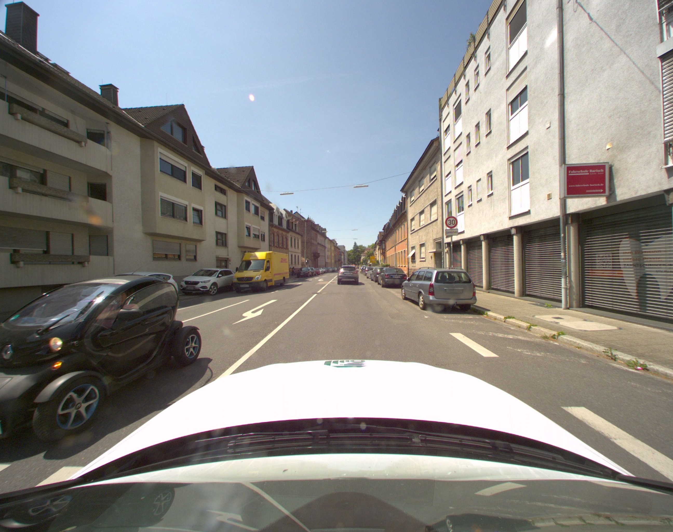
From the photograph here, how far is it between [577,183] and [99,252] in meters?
20.0

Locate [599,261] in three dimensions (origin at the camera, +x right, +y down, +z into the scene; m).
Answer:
(7.04, -0.07, 6.86)

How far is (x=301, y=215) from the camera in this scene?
241 feet

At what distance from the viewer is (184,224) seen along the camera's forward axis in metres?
18.0

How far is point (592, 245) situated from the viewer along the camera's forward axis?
727 centimetres

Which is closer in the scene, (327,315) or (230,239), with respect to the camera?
(327,315)

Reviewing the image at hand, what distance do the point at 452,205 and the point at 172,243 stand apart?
19157 millimetres

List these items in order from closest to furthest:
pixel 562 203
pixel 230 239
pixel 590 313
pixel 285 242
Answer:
pixel 590 313
pixel 562 203
pixel 230 239
pixel 285 242

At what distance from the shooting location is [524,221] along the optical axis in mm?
9141

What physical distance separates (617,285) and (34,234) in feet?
69.0

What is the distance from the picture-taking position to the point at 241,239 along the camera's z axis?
27.0m

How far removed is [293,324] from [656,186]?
8.43 m

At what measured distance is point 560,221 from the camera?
7.34 meters

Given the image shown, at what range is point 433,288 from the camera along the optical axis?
26.7 ft

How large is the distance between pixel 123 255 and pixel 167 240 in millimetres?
3399

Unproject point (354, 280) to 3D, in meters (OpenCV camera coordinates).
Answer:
(1.06, 1.28, 20.37)

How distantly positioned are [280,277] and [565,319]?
55.9 feet

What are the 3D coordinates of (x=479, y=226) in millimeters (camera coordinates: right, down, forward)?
(6852, -1849, 12507)

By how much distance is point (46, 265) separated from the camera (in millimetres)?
11425

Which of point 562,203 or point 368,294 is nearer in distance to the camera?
point 562,203

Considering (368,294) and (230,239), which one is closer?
(368,294)

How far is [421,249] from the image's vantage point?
78.6ft

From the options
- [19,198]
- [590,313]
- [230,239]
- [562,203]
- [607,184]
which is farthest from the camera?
[230,239]
